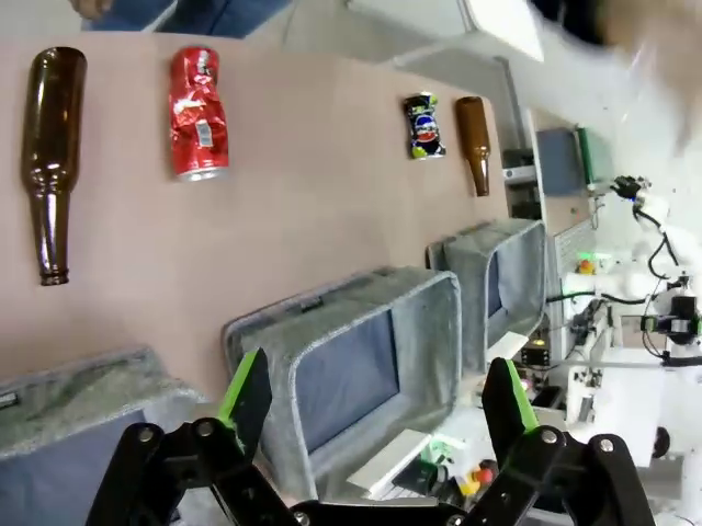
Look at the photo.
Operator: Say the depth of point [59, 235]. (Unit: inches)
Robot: 8.9 in
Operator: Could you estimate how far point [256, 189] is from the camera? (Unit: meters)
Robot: 0.363 m
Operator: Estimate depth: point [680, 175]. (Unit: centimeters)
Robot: 148.8 cm
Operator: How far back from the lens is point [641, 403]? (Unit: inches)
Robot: 45.6 in
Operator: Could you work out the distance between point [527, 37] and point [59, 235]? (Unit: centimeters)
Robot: 118.8 cm
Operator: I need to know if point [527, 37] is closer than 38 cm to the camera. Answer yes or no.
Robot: No
